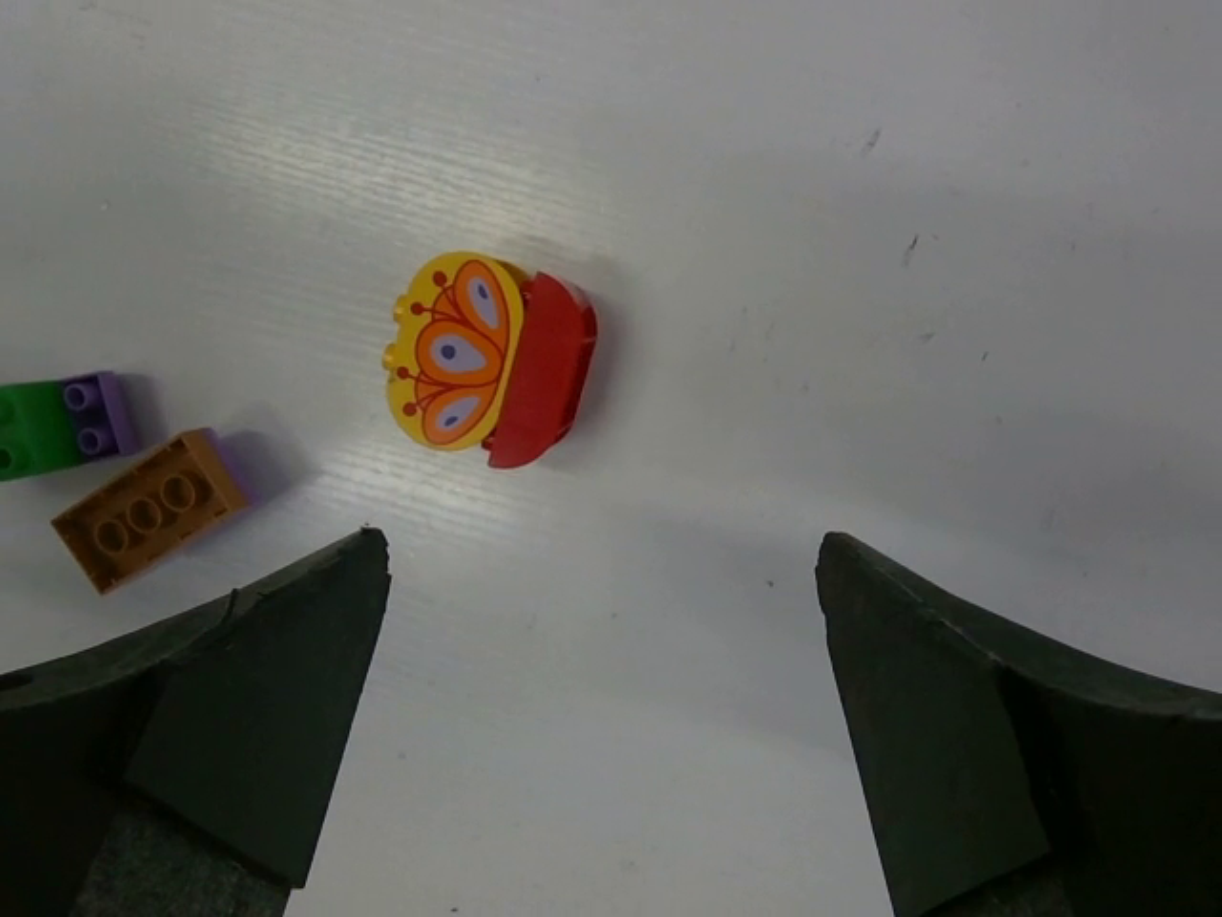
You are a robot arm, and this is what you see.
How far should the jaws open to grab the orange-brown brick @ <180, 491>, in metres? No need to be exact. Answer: 0.03 m
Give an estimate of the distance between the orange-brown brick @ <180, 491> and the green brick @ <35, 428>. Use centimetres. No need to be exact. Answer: 5 cm
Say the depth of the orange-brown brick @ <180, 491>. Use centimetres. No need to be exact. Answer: 26 cm
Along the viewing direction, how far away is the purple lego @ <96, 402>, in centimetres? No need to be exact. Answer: 27 cm
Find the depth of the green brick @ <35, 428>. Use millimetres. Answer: 255 mm
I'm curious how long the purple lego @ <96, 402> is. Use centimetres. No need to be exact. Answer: 3 cm
